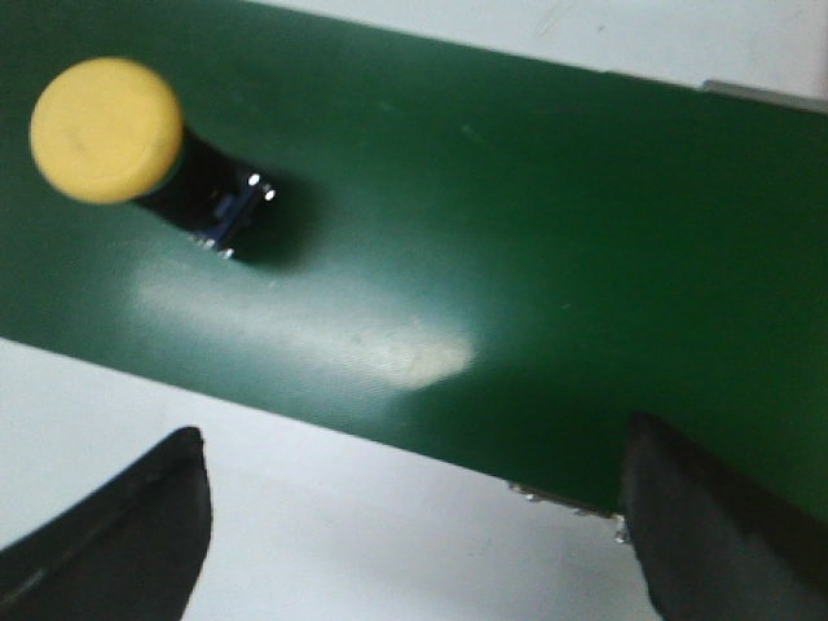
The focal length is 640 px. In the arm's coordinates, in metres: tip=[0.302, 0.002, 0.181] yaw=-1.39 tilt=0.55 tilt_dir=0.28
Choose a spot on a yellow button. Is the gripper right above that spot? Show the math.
Yellow button: pixel (108, 122)
Going straight down, the gripper lands at: (442, 446)
Offset right in the image ≈ -0.071 m
Offset up in the image ≈ 0.077 m
Image right, in the arm's axes = (cos(yaw), sin(yaw)) = (cos(-1.39), sin(-1.39)) = (0.180, -0.984)
Image up, in the arm's axes = (-sin(yaw), cos(yaw)) = (0.984, 0.180)
Move = offset right × image right + offset up × image up = -0.071 × (0.180, -0.984) + 0.077 × (0.984, 0.180) = (0.063, 0.084) m
Goal = tip + move = (0.302, 0.002) + (0.063, 0.084) = (0.365, 0.086) m
Distance to move = √(0.063² + 0.084²) = 0.105 m
Lined up (within 0.02 m)? 0.105 ≥ 0.02, so no
